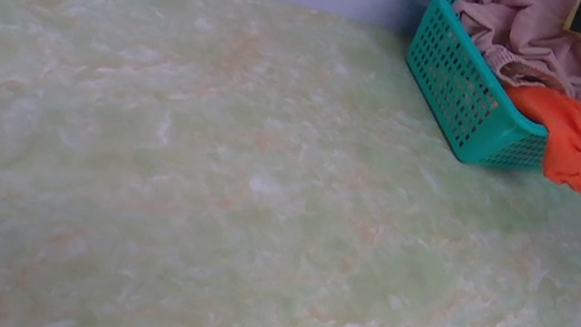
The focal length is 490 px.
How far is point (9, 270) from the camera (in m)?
0.317
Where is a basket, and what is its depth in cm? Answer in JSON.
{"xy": [460, 98], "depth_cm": 58.1}
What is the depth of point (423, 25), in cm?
63.5
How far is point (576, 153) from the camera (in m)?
0.507
